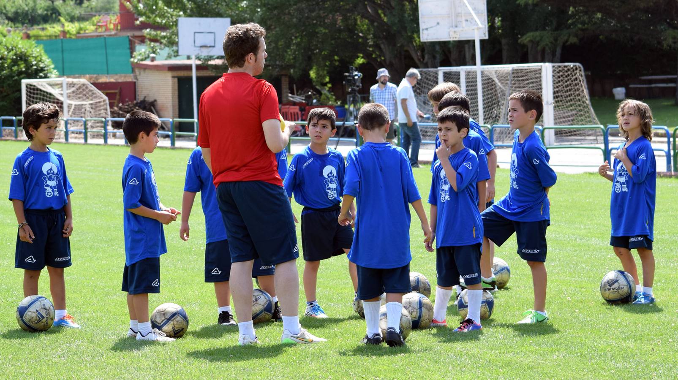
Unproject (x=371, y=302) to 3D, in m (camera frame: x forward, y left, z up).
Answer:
(10.07, -0.23, -0.77)

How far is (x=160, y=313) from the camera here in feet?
36.3

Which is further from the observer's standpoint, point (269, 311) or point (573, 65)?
point (573, 65)

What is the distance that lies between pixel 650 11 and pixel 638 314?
47.3 metres

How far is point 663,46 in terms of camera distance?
60375 mm

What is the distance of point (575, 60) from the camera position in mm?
72250

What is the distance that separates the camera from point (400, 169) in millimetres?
10000

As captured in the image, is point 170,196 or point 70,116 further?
point 70,116

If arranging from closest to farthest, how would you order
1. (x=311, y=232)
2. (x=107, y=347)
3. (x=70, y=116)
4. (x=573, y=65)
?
1. (x=107, y=347)
2. (x=311, y=232)
3. (x=573, y=65)
4. (x=70, y=116)

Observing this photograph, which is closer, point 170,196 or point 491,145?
point 491,145

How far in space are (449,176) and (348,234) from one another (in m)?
2.28

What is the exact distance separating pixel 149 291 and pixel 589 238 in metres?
9.40

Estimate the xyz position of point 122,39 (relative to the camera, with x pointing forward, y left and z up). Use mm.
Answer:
(74125, 10926, 7571)

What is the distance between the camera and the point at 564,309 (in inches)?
477

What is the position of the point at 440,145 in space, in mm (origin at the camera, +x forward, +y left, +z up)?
(11500, -796, 349)

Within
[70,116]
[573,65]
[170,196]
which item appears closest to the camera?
[170,196]

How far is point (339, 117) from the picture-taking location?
5784 centimetres

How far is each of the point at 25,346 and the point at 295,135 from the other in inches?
1764

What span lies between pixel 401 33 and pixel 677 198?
34411mm

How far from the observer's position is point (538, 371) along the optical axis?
8633mm

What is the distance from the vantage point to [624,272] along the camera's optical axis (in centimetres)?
1244

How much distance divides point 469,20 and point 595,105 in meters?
26.7

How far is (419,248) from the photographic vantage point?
18.2 meters
